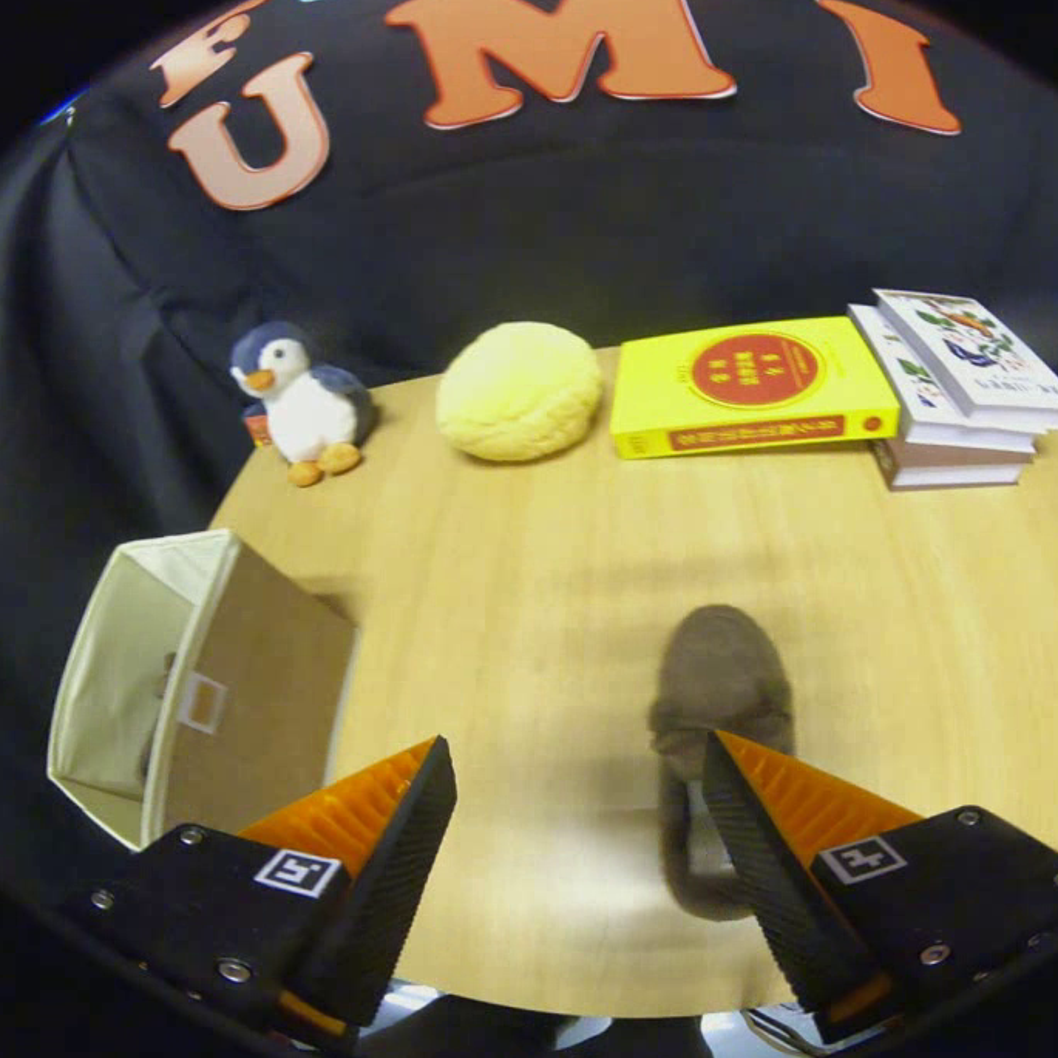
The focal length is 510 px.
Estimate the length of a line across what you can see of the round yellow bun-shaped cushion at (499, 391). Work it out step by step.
Physical size ~ 15.3 cm
Endpoints: (439, 391), (600, 391)
Size in pixels = 600 - 439 = 161 px
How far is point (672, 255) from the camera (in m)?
0.535
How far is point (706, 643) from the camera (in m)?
0.292
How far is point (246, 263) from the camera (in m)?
0.602
